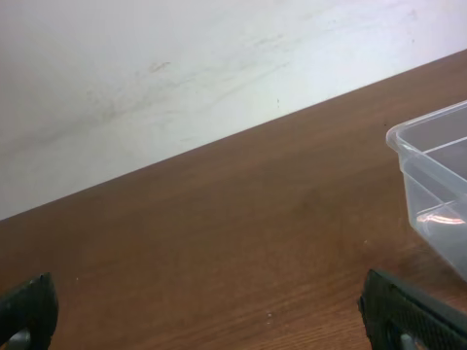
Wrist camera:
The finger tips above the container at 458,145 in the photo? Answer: No.
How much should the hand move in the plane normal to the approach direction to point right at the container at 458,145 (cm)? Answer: Right 22.0 centimeters, down 2.6 centimeters.
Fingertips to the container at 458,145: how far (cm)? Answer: About 29.3 centimeters.
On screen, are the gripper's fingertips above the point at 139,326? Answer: Yes.
